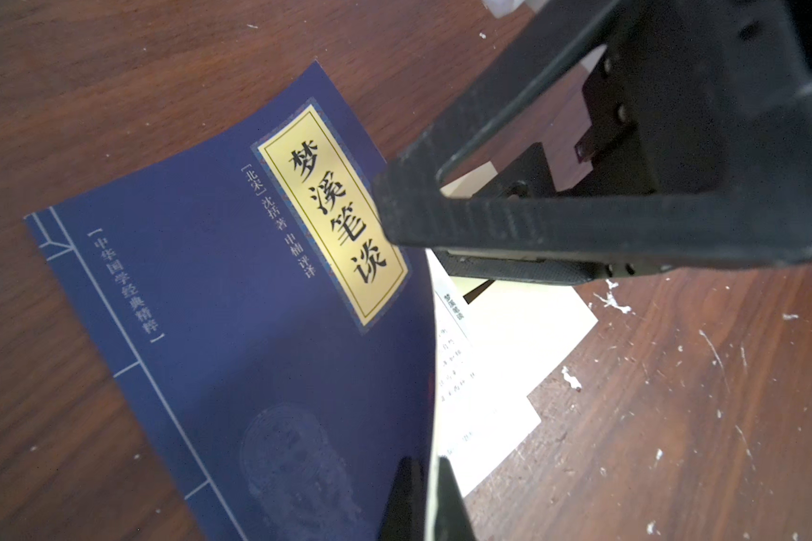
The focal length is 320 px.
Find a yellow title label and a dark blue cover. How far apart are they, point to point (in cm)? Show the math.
Yellow title label: at (302, 153), depth ≈ 15.9 cm
Dark blue cover: at (280, 401), depth ≈ 13.6 cm
Offset across the image ≈ 10.8 cm
Depth offset = 15.9 − 13.6 = 2.3 cm
Straight-line distance = √(offset across the image² + depth offset²) = √(10.8² + 2.3²) = 11.0 cm
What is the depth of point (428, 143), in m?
0.073
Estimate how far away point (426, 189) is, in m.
0.075
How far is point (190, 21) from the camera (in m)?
0.162
